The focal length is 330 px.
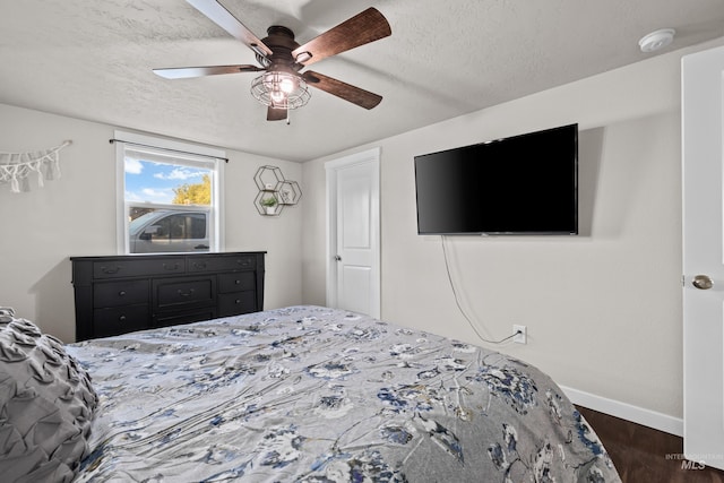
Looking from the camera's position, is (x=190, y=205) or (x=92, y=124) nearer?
(x=92, y=124)

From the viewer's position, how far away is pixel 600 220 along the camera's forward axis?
2.25 meters

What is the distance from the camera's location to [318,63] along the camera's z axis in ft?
6.79

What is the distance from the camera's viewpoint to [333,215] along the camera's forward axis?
425 cm

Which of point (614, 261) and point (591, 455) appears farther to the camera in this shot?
point (614, 261)

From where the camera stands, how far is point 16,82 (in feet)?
7.51

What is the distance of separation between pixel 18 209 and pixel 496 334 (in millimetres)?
4019

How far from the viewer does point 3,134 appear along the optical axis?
8.66 feet

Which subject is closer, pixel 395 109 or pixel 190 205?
pixel 395 109

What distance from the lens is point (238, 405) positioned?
1.02 metres

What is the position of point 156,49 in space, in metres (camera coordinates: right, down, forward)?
(-1.18, -1.10, 1.91)

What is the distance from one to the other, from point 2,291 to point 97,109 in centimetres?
163

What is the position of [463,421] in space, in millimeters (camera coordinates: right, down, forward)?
(287, 510, 943)

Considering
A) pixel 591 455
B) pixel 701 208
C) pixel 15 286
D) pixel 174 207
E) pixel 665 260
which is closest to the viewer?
pixel 591 455

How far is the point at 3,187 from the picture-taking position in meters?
2.63

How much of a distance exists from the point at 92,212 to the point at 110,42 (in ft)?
5.90

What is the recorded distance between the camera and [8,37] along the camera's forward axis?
1.80 meters

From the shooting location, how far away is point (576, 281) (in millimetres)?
2352

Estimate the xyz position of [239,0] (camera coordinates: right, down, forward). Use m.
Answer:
(-0.57, -1.11, 1.53)

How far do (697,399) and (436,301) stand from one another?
1.79 meters

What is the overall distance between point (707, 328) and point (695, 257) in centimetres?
36

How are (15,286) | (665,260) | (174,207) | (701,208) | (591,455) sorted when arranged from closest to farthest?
(591,455) → (701,208) → (665,260) → (15,286) → (174,207)

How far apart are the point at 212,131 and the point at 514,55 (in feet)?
8.95
